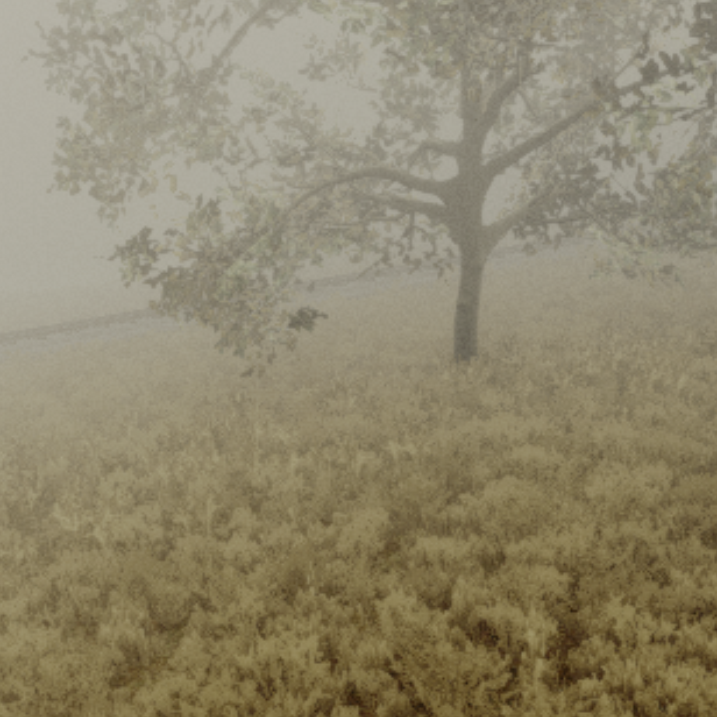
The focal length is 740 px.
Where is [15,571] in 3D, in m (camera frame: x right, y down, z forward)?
(-3.74, 2.31, 7.37)

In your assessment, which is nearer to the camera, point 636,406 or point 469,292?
point 636,406

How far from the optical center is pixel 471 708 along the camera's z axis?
5.22m

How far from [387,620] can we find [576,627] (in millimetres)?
1593

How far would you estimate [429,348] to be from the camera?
56.9ft

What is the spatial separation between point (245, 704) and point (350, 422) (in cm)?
692

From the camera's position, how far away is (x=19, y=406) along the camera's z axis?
14547mm

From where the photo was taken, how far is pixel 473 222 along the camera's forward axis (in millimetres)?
14882

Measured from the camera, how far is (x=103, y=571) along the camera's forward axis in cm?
731

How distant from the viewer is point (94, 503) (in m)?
9.54

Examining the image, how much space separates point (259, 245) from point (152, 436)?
3.48 metres

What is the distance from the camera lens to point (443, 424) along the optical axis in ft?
39.2

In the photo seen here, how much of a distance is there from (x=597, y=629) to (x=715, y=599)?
1015mm

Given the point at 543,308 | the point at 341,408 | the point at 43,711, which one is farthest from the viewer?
the point at 543,308

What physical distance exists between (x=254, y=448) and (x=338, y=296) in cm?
1837

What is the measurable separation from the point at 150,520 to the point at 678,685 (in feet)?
18.9

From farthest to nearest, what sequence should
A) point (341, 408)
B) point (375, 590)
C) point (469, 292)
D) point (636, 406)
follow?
1. point (469, 292)
2. point (341, 408)
3. point (636, 406)
4. point (375, 590)

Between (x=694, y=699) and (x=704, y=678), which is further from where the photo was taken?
(x=704, y=678)

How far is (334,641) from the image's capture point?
6211 mm

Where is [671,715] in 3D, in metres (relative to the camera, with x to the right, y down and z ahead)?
(2.07, 2.43, 5.14)

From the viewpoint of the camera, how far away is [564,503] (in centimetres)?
831

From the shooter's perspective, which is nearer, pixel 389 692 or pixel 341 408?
pixel 389 692

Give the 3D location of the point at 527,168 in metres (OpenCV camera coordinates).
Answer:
(3.35, -3.80, 17.63)
